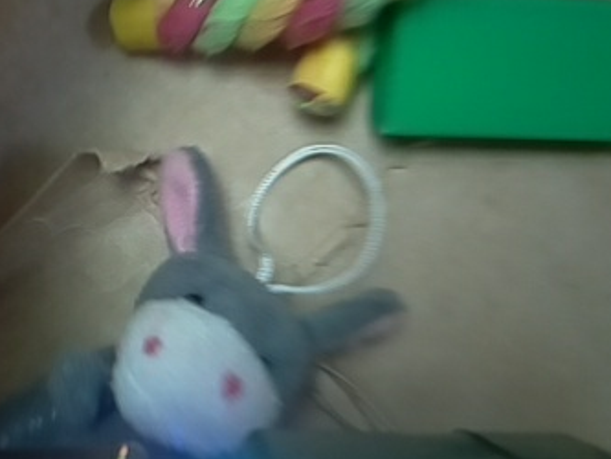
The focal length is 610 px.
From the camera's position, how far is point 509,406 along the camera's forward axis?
0.150m

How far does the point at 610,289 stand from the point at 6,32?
152 millimetres

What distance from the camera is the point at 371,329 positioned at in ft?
0.483

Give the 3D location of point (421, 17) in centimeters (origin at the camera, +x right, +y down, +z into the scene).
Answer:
(2.3, -4.2, 13.0)

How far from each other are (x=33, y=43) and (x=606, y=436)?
0.162 m

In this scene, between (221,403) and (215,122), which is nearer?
(221,403)

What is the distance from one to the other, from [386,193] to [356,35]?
0.122 ft

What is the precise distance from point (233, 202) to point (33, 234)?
49 millimetres

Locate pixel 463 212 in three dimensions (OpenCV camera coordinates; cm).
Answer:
(3.7, -0.4, 15.3)

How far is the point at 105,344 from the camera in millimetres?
136

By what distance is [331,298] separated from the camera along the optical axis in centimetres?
14.7

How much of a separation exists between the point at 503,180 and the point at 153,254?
0.277 feet

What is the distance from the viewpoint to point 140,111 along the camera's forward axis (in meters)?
0.144

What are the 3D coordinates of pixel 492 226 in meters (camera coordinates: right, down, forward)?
(0.044, -0.001, 0.154)

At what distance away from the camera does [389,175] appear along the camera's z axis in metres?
0.152

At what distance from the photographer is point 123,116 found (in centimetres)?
14.3

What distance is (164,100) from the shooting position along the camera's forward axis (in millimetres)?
145

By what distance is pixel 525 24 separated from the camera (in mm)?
134

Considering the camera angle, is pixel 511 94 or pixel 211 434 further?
pixel 511 94

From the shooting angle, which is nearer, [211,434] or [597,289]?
[211,434]

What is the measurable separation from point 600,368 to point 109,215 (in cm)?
12.1
